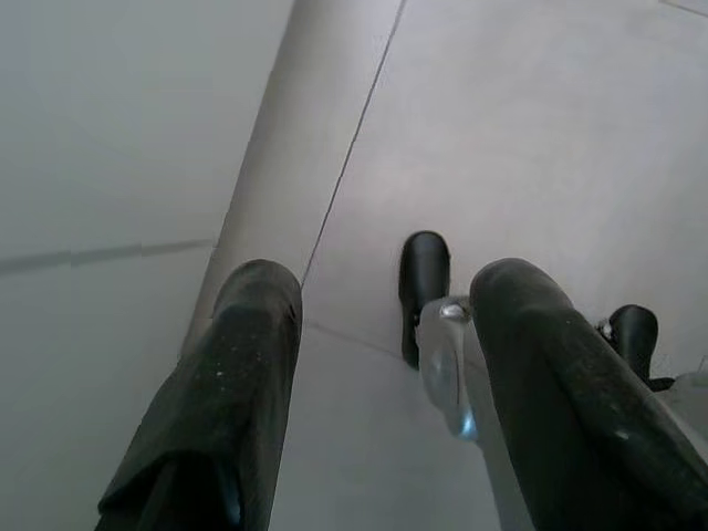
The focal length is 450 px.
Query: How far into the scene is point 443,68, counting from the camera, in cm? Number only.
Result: 61
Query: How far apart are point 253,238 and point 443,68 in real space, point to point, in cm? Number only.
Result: 35
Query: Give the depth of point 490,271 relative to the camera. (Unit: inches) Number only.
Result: 4
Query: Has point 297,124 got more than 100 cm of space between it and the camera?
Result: No.
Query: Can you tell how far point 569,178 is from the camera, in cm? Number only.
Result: 62
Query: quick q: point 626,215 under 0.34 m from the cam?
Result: No.
